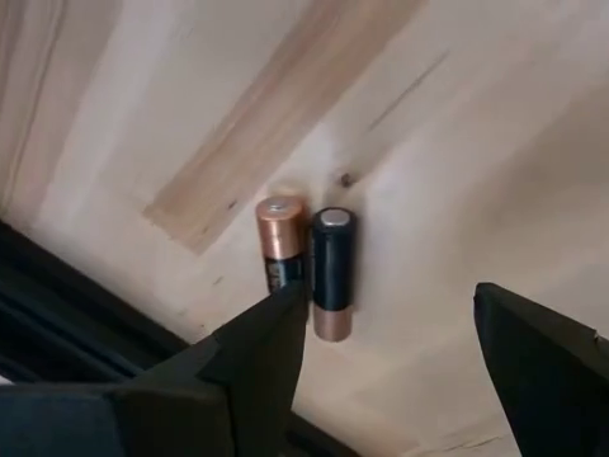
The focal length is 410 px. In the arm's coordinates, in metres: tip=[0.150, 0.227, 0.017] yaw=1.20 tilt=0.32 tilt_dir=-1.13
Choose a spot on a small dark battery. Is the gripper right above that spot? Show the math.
Small dark battery: at (335, 220)
Where the gripper would land: (409, 248)
Error right in the picture ≈ -0.022 m
Error up in the picture ≈ 0.012 m
Picture right, in the arm's axes = (cos(yaw), sin(yaw)) = (cos(1.20), sin(1.20)) = (0.362, 0.932)
Picture up, in the arm's axes = (-sin(yaw), cos(yaw)) = (-0.932, 0.362)
Move = error right × picture right + error up × picture up = -0.022 × (0.362, 0.932) + 0.012 × (-0.932, 0.362) = (-0.019, -0.016) m
New position = tip + move = (0.150, 0.227) + (-0.019, -0.016) = (0.131, 0.211) m
Length of the move = √((-0.019)² + (-0.016)²) = 0.025 m
Lined up (within 0.02 m)? 0.025 ≥ 0.02, so no
